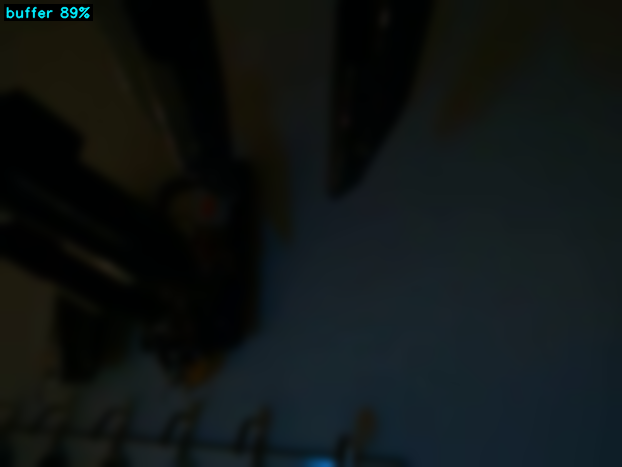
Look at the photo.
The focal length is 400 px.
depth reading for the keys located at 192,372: 0.187m.
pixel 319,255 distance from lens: 0.189m.
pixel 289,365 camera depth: 0.178m.
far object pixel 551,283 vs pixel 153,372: Pixel 153,372.
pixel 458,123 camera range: 0.174m.
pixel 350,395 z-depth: 0.160m.
